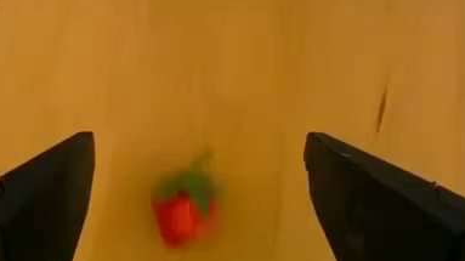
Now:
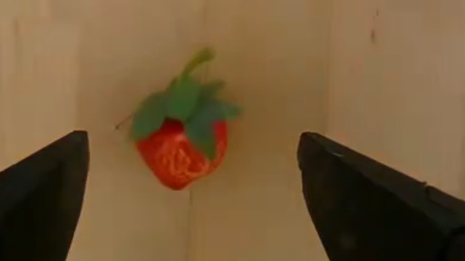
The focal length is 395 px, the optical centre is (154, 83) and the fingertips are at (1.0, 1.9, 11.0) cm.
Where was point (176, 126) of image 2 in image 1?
[185, 196]
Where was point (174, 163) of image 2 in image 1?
[180, 222]
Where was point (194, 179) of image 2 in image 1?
[193, 238]
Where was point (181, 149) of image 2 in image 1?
[187, 212]
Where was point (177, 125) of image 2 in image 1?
[186, 196]
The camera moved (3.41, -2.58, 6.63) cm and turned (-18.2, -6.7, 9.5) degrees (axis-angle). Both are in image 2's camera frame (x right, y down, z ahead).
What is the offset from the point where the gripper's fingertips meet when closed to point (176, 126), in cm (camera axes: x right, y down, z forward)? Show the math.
Match in image 1: (185, 196)
Lens distortion: small
Without the rotation = (185, 196) rotated by (18.2, 6.7, -9.5) degrees = (238, 59)
Parallax in y = 59 - 126 = -67 px
Pixels from centre = 59 - 83 = -24 px
Depth = (focal length * move down - pixels from centre * move ahead) / parallax = (395 * (-2.58) - (-24) * 6.63) / (-67) = (-1019.1 - (-159.12)) / (-67) = -859.98 / (-67) = 12.8 cm
Right of the camera = (x - centre x) * depth / focal length = (176 - 154) * 12.8 / 395 = 0.7 cm
Down from the camera = (y - centre y) * depth / focal length = (126 - 83) * 12.8 / 395 = 1.4 cm
From the fingertips = (right, down, depth) - fingertips = (0.7, 1.4, 12.8) - (1.0, 1.9, 11.0) = (-0.3, -0.5, 1.8) cm
Between the fingers? no
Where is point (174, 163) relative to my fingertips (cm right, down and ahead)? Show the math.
Match in image 1: (180, 222)
Lens distortion: small
Without the rotation = (180, 222) rotated by (18.2, 6.7, -9.5) degrees = (236, 83)
Parallax in y = 83 - 163 = -80 px
Pixels from centre = 83 - 83 = 0 px
Depth = (focal length * move down - pixels from centre * move ahead) / parallax = (395 * (-2.58) - 0 * 6.63) / (-80) = (-1019.1 - 0) / (-80) = -1019.1 / (-80) = 12.7 cm
Right of the camera = (x - centre x) * depth / focal length = (174 - 154) * 12.7 / 395 = 0.6 cm
Down from the camera = (y - centre y) * depth / focal length = (163 - 83) * 12.7 / 395 = 2.6 cm
From the fingertips = (right, down, depth) - fingertips = (0.6, 2.6, 12.7) - (1.0, 1.9, 11.0) = (-0.4, 0.7, 1.7) cm
Between the fingers? maybe
